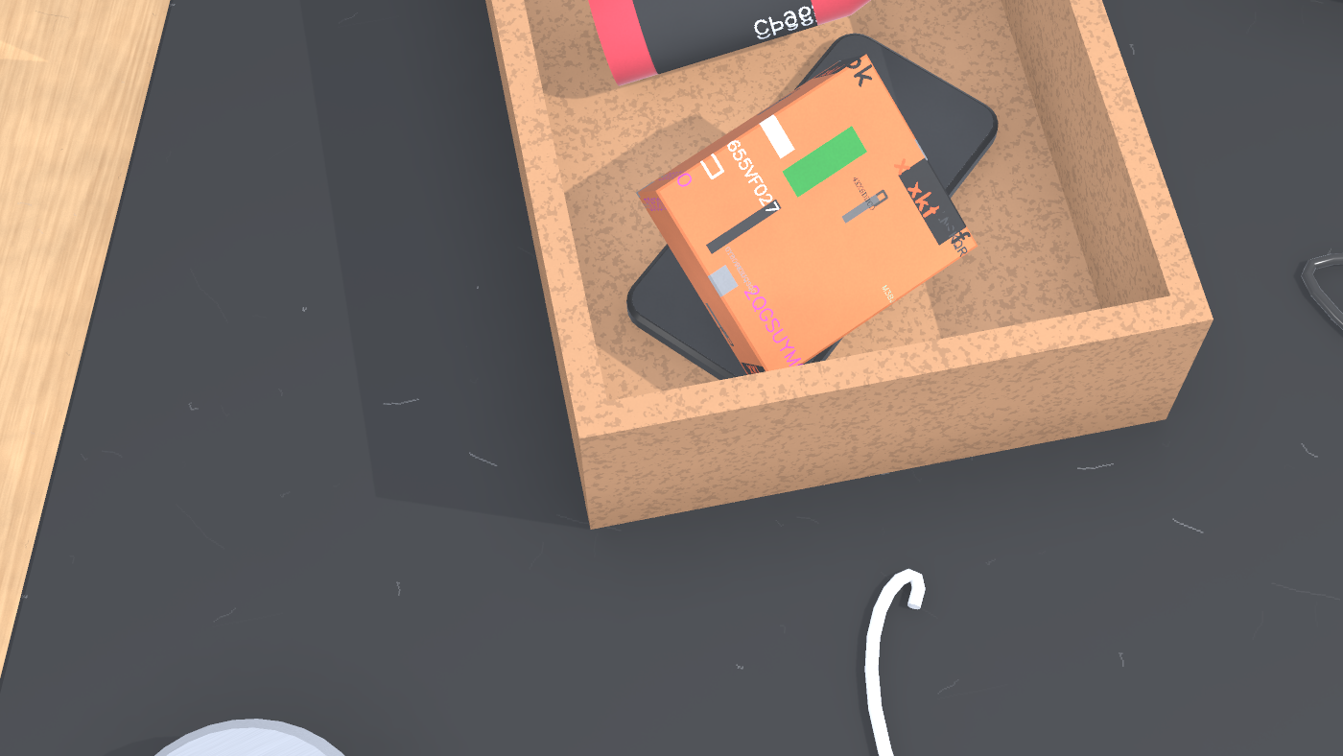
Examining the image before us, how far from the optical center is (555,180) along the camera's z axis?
27.14 inches

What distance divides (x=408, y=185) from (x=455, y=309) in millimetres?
54

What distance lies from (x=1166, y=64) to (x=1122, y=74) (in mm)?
98

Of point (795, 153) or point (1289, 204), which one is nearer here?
point (795, 153)

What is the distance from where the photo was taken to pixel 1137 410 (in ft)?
2.36

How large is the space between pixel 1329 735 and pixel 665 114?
31.5 centimetres

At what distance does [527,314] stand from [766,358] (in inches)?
3.88

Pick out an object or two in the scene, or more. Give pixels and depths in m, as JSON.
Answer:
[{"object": "box", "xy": [808, 218], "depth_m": 0.701}]

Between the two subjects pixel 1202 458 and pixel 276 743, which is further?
pixel 1202 458

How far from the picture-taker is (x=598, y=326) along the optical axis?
2.452 ft

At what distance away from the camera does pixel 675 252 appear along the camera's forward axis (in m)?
0.71

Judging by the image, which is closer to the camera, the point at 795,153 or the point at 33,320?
the point at 795,153

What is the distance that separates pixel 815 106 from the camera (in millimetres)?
699

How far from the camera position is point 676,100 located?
78.7cm

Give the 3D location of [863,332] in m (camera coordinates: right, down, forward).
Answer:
(0.067, -0.016, 0.745)

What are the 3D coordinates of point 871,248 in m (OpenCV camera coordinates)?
(0.066, -0.043, 0.707)

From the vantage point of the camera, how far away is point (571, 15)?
804 mm

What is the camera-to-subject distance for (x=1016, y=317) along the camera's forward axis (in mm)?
747
